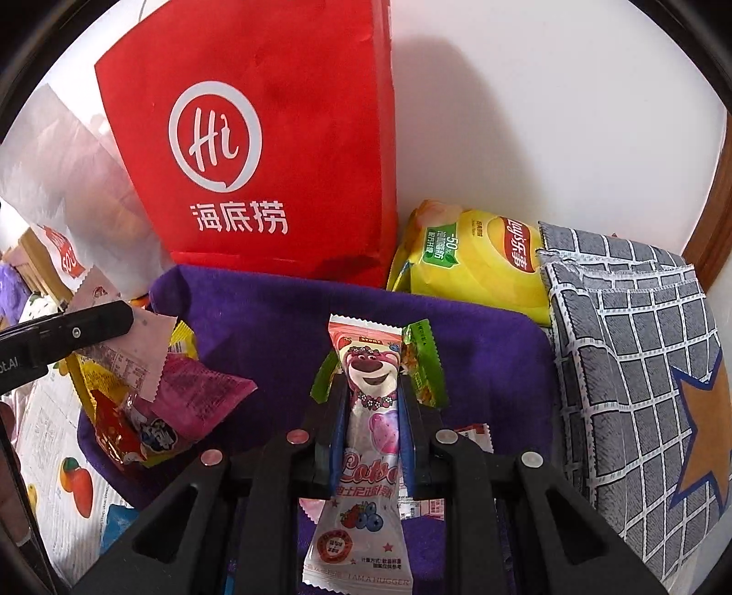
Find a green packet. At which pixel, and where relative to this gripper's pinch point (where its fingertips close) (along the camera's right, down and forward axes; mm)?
(423, 361), offset (28, -8, 23)

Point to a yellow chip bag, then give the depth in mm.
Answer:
[475, 260], 211 mm

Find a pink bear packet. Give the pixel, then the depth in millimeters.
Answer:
(368, 412), 103 millimeters

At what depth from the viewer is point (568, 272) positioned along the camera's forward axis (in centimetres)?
17.1

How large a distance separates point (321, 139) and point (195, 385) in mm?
159

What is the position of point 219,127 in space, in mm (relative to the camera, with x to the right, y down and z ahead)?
(-94, -114, 128)

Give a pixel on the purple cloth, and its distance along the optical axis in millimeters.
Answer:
(283, 321), 226 millimeters

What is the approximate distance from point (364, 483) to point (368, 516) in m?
0.013

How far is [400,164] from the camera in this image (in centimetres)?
25.4

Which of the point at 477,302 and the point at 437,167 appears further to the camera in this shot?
the point at 437,167

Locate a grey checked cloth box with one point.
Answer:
(640,366)

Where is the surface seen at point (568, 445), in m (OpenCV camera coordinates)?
(0.138, 0.094, 0.145)

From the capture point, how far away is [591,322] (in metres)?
0.147

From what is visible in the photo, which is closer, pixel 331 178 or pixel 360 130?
pixel 360 130

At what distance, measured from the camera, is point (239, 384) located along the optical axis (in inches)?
6.13

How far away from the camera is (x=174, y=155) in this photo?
0.147 m

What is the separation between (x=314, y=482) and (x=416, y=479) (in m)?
0.028

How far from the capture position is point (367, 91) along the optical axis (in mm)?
105

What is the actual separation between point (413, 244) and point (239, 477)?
0.200 metres

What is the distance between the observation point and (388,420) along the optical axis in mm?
102

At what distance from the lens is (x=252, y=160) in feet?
0.481
